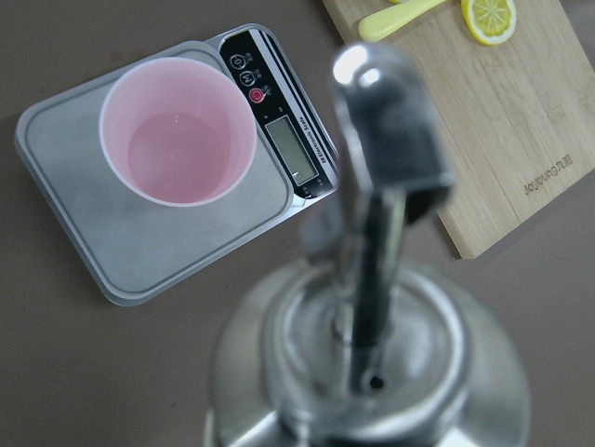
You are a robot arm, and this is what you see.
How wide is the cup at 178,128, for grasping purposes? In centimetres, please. 7.5
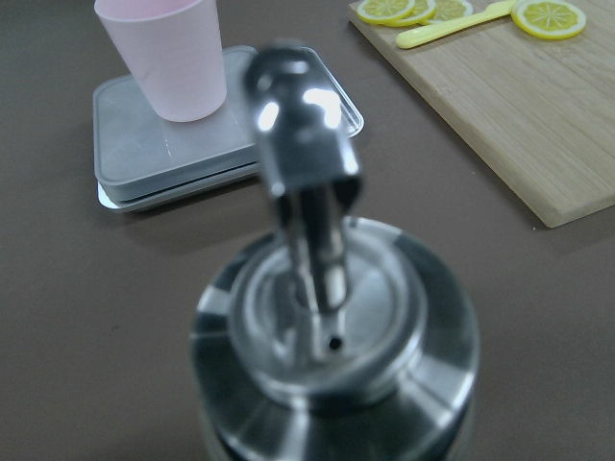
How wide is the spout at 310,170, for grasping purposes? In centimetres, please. 1.7
